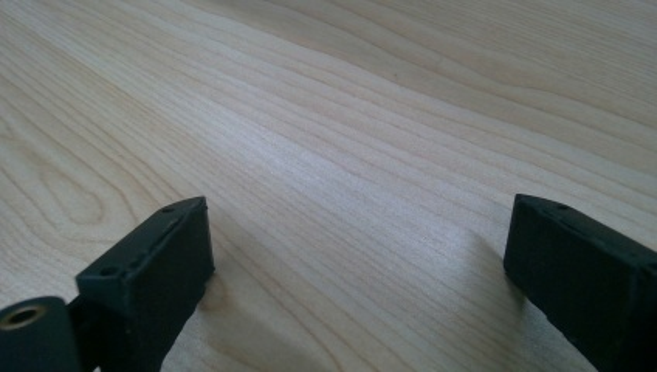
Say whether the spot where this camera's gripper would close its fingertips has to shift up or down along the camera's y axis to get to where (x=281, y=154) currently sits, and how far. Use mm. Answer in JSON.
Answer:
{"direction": "up", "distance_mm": 18}

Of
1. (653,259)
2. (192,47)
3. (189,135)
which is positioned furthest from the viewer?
(192,47)

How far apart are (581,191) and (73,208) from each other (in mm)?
166

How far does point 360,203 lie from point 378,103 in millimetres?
43

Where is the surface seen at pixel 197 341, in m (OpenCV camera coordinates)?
(-0.035, 0.042, 0.089)

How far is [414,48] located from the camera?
142 millimetres

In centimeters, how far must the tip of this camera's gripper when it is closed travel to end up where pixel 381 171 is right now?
1.5

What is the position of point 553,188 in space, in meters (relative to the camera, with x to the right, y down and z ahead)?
(0.075, 0.001, 0.111)

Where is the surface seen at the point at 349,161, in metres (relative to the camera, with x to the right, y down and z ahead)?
(0.007, -0.008, 0.116)

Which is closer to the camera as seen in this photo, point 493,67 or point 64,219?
point 64,219

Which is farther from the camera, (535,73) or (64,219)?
(535,73)

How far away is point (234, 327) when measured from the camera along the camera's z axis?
9.1 cm

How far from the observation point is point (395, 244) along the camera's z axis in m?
0.102

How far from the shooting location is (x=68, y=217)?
0.349ft

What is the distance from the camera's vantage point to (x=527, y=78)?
13.4 centimetres

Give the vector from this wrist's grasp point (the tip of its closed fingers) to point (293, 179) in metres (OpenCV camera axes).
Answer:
(-0.020, -0.009, 0.001)

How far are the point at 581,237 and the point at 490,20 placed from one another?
0.123 meters

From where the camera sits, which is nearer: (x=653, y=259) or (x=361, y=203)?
(x=653, y=259)

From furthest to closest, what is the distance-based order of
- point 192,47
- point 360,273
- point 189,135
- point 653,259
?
point 192,47 → point 189,135 → point 360,273 → point 653,259

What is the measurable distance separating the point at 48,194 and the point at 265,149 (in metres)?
0.072

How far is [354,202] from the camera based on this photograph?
0.357 feet

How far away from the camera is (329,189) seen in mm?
111

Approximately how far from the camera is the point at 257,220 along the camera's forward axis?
106 mm

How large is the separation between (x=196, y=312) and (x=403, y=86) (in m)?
0.107

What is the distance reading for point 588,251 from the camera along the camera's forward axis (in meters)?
0.062

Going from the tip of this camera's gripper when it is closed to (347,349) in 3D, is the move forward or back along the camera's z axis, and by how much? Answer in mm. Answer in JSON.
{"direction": "back", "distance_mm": 24}

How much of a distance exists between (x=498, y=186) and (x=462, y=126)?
0.085ft
